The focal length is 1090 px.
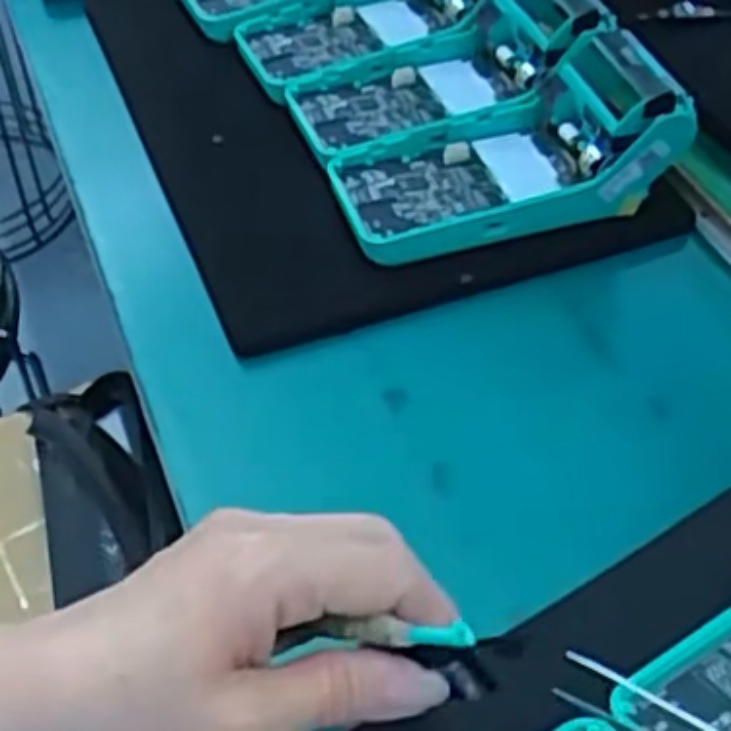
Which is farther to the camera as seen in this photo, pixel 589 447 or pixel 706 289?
pixel 706 289

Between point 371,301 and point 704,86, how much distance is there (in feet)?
0.788

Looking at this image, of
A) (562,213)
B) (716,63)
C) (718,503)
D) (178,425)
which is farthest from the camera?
(716,63)

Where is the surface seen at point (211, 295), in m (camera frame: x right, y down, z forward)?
(-0.079, -0.036, 0.551)

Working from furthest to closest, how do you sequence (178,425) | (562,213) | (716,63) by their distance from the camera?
1. (716,63)
2. (562,213)
3. (178,425)

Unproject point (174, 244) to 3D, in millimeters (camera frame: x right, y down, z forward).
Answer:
(-101, -64, 568)

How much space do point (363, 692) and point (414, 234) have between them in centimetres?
26.9

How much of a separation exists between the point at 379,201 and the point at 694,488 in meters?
0.210

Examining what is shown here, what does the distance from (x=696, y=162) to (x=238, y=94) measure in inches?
10.29

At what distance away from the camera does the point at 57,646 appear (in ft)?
1.000

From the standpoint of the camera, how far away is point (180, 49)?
2.204 ft

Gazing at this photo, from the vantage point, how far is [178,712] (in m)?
0.290

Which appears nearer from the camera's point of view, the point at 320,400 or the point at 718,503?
the point at 718,503

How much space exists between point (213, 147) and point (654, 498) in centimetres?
31.0

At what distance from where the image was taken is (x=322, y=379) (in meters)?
0.516

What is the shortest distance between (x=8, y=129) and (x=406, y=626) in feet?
4.855

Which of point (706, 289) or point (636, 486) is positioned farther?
point (706, 289)

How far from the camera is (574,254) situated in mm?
564

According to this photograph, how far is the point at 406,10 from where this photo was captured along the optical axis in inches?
26.74

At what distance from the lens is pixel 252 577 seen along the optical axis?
0.300 m

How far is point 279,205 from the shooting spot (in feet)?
1.883

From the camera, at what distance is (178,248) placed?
1.859ft

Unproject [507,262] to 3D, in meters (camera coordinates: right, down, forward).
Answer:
(0.072, -0.053, 0.557)
